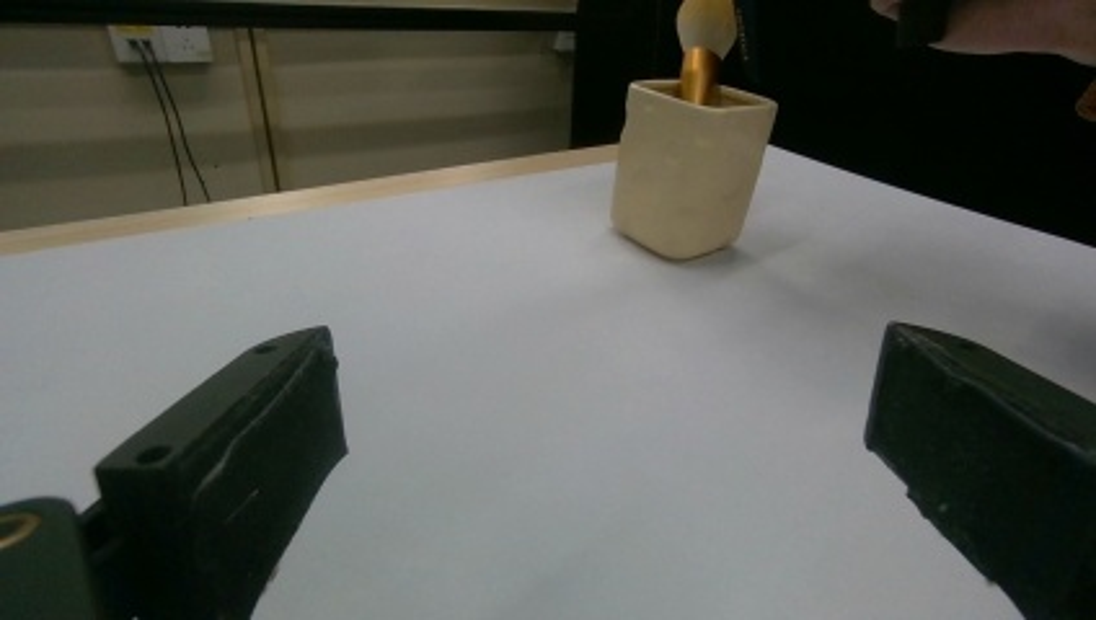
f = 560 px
Does the cream square cup fit in 20 cm of space side to side? Reply YES or NO. YES.
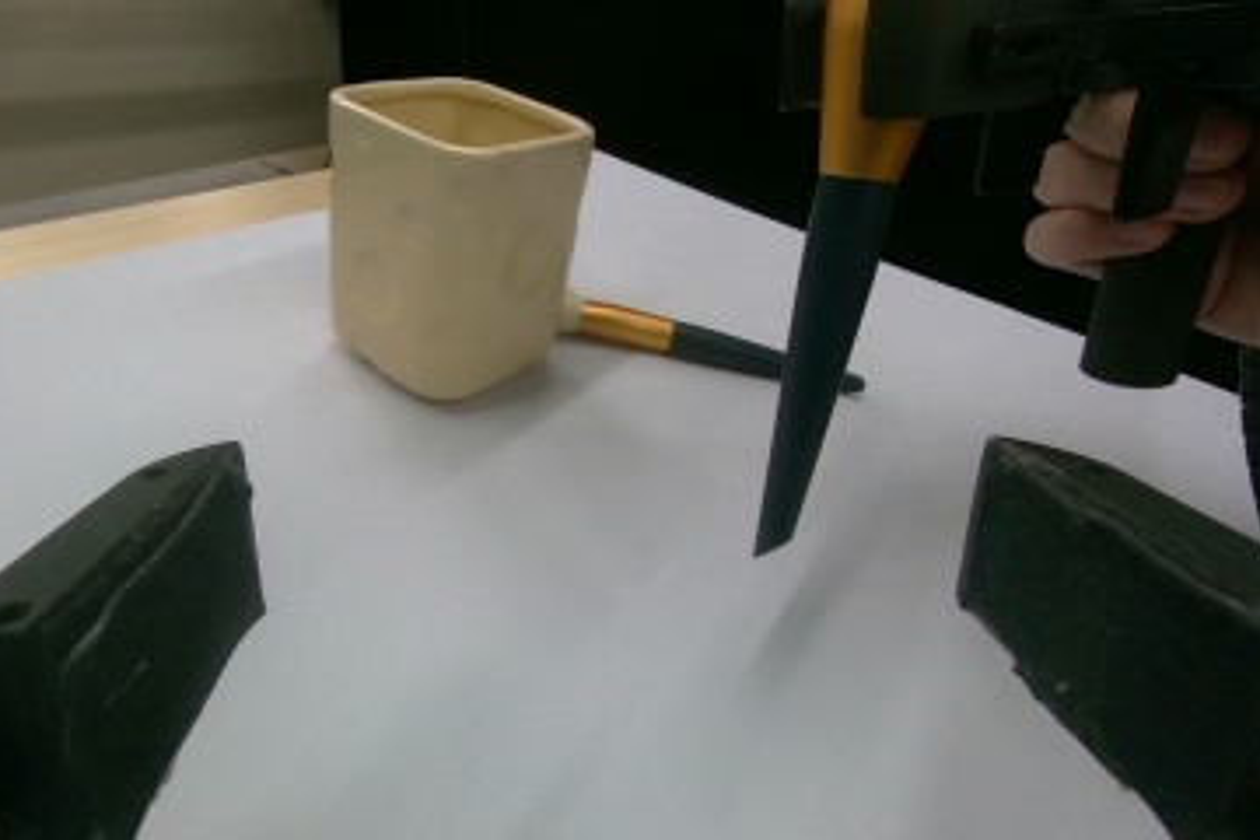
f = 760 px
Does the cup fit in 5 cm of space side to side? Reply YES or NO. NO.
